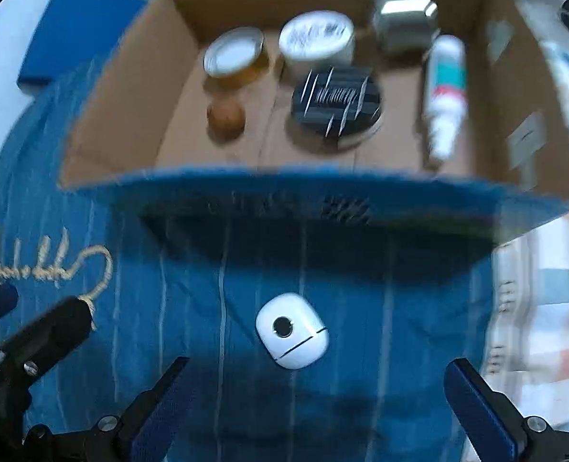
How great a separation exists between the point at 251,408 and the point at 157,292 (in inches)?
5.24

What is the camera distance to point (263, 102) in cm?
26.6

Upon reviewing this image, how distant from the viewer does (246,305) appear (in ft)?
0.745

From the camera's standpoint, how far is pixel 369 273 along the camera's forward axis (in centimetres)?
20.8

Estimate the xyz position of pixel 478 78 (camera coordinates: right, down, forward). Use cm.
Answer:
(18.1, -16.1, 21.6)

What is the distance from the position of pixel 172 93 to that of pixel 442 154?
0.905 ft

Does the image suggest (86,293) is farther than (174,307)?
Yes

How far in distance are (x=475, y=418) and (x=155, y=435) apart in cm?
10.1

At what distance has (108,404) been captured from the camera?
0.247 metres

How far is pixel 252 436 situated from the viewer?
202 millimetres

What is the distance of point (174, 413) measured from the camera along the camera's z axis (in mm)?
82

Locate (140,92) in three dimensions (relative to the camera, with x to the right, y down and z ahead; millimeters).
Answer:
(-144, -140, 243)

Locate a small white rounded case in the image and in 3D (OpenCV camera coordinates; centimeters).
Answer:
[291,330], at (0.4, 7.1, 20.2)

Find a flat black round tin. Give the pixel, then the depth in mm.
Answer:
[337, 100], 216 mm

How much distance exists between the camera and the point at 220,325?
229mm

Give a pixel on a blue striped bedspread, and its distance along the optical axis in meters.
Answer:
(238, 410), 0.210 meters

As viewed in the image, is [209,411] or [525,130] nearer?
[525,130]

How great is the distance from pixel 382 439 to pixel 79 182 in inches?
12.34

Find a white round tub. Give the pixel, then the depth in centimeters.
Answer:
(316, 37), 22.8 centimeters

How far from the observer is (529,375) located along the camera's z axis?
0.503 ft

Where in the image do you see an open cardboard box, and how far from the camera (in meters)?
(133, 90), 0.233 meters

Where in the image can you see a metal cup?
(403, 18)

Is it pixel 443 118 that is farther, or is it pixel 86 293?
pixel 86 293
